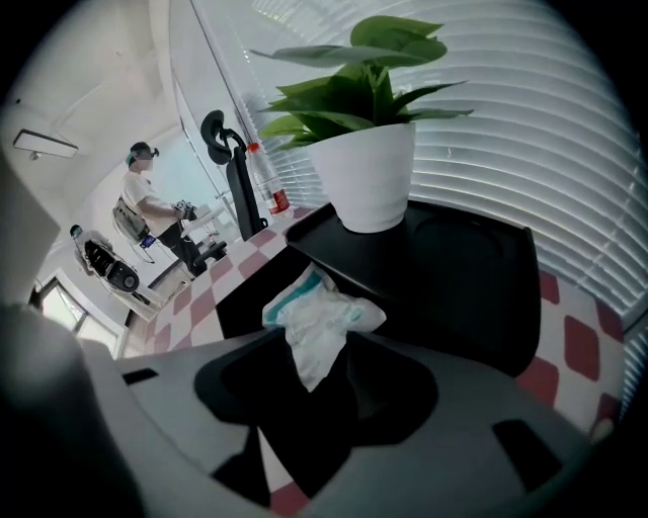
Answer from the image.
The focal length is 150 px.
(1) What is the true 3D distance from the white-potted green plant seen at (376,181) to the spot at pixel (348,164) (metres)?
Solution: ~0.026 m
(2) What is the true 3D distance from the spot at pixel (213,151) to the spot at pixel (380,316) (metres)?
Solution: ~0.874 m
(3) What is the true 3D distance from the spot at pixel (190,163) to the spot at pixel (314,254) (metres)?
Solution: ~3.981 m
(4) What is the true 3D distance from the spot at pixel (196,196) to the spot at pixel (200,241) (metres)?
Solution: ~0.997 m
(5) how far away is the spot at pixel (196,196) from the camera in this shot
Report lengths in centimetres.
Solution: It's roughly 268.8 cm from the lens.
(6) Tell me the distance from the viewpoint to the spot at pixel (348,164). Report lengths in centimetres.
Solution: Its depth is about 10.6 cm.
